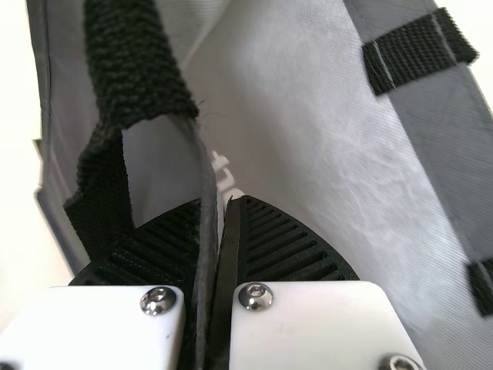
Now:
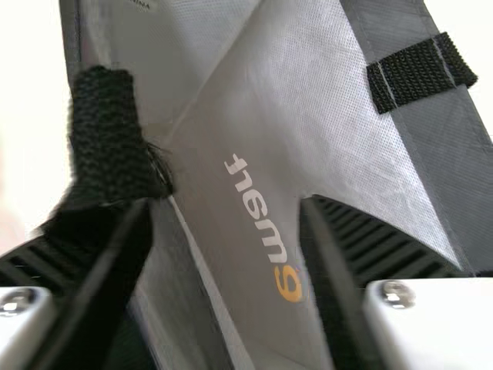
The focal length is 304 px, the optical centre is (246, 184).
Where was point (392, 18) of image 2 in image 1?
out of view
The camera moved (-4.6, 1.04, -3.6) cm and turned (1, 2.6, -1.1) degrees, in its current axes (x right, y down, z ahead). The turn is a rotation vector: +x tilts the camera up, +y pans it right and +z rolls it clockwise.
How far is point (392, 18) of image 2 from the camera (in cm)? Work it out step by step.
Same point in image 1: out of view, so can't triangulate
Estimated depth ≈ 13.9 cm
